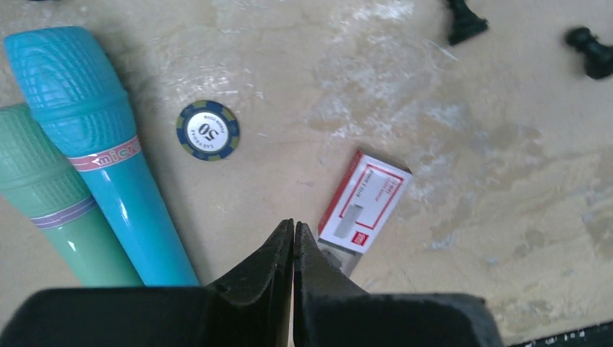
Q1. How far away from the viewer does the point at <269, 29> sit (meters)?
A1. 0.178

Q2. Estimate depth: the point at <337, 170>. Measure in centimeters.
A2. 21.4

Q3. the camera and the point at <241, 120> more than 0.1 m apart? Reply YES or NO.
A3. YES

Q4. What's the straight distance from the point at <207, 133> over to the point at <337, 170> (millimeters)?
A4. 89

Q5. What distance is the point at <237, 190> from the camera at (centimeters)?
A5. 21.9

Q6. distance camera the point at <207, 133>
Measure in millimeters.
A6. 199

